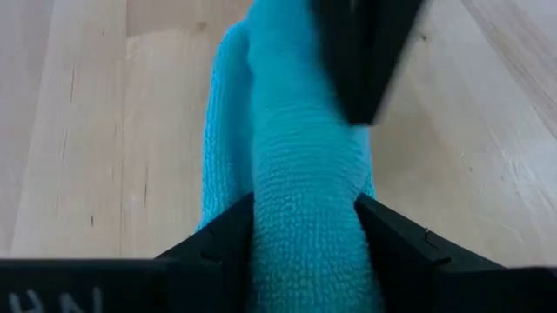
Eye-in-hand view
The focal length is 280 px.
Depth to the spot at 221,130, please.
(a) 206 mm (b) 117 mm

(b) 117 mm

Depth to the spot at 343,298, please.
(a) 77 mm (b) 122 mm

(a) 77 mm

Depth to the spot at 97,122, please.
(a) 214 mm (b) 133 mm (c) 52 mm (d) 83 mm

(b) 133 mm

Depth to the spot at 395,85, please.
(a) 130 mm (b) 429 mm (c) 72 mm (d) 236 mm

(a) 130 mm

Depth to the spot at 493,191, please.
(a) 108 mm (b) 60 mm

(a) 108 mm

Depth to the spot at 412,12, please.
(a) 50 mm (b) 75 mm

(b) 75 mm

